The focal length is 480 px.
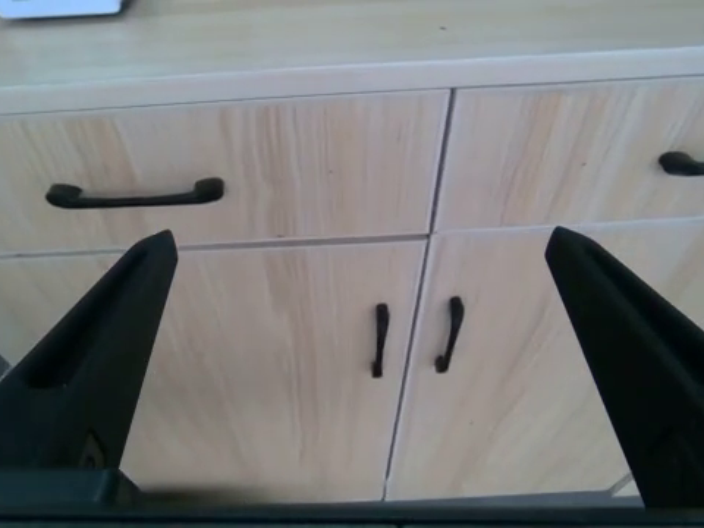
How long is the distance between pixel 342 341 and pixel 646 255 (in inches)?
13.23

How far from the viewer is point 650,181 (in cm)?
41.6

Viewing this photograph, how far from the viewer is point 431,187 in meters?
0.381

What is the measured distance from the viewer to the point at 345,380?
0.616 meters

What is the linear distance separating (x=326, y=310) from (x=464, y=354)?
0.206 meters

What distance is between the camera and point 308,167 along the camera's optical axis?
0.351 meters

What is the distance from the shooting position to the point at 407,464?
0.798m

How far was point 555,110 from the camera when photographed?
33.9 centimetres

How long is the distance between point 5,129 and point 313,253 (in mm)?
246

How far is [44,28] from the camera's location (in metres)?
0.341

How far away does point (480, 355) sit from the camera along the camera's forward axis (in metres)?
0.621

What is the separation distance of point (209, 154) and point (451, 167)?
0.589 ft

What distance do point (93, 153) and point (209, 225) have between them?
4.03 inches

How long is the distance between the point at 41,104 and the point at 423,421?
1.997ft

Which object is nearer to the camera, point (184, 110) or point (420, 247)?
point (184, 110)

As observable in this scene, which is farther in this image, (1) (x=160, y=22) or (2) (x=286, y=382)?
(2) (x=286, y=382)

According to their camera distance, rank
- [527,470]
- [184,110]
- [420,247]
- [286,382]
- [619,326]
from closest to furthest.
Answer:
[619,326], [184,110], [420,247], [286,382], [527,470]

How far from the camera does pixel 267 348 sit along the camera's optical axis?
557 mm

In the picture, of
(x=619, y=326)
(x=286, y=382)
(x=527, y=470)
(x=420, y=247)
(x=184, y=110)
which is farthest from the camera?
(x=527, y=470)

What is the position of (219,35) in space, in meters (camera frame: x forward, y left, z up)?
(0.330, 0.094, 0.160)

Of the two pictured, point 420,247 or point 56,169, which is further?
point 420,247

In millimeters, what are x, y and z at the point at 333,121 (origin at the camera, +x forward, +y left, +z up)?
(321, 13, 96)

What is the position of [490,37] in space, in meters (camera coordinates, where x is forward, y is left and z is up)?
(0.327, -0.093, 0.153)
